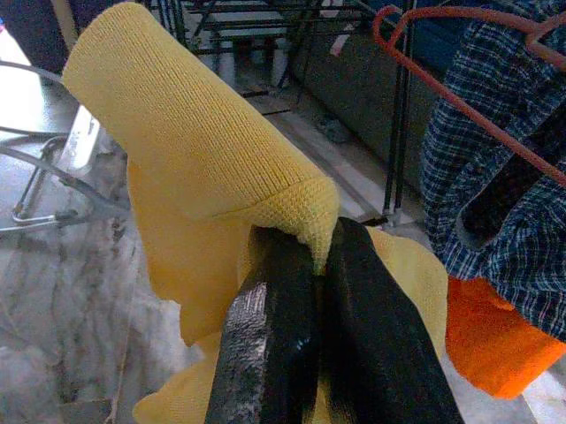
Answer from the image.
<question>Straight-line distance, point (220,124) to point (413,289) (centimeters)? Say it as you would aloud.</question>
<answer>seven centimetres</answer>
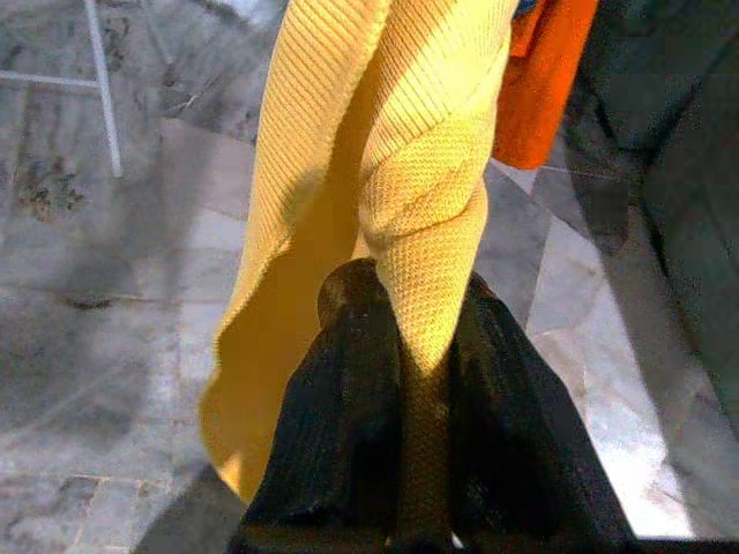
<question>Straight-line distance, point (641,36) to point (432,65) (centimeters)? Say it as you would aloud.</question>
<answer>one hundred twelve centimetres</answer>
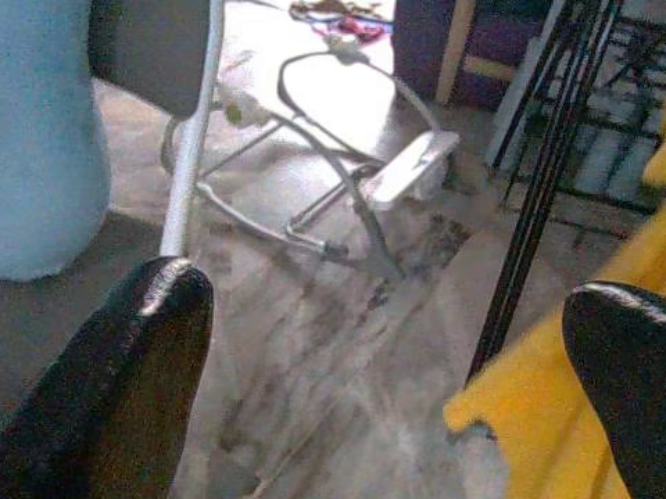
<question>Straight-line distance, point (156,297) to point (163,491) (centimeters)? Say it as you would aloud.</question>
<answer>three centimetres</answer>
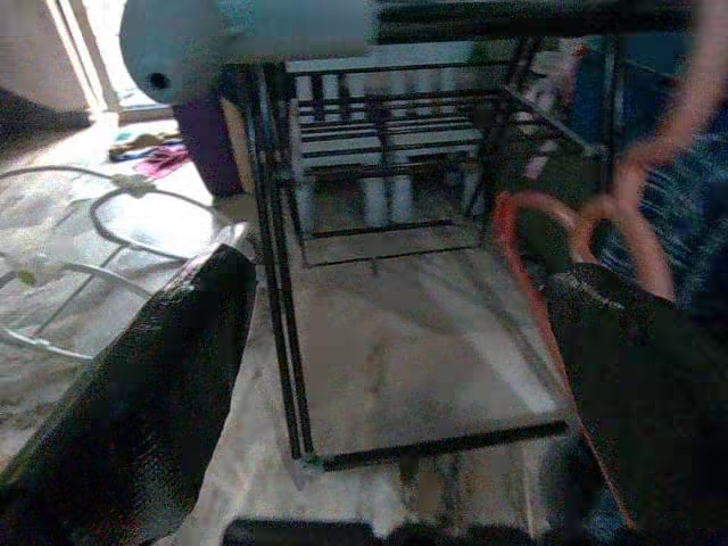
<question>Straight-line distance, point (146,354) to point (619,302) (centimeters)? Say it as you would aloud.</question>
<answer>eight centimetres</answer>
